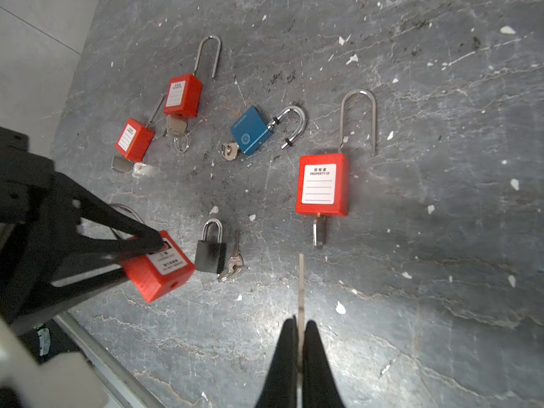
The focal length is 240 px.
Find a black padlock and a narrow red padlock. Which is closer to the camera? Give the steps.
Black padlock: pixel (210, 253), depth ≈ 23.9 cm
Narrow red padlock: pixel (323, 177), depth ≈ 19.1 cm
Compare the depths: 19.1 < 23.9
Closer: narrow red padlock
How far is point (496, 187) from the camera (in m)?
0.158
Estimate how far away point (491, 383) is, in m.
0.143
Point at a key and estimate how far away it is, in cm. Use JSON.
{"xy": [234, 267], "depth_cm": 23.5}
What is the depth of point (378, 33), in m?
0.216
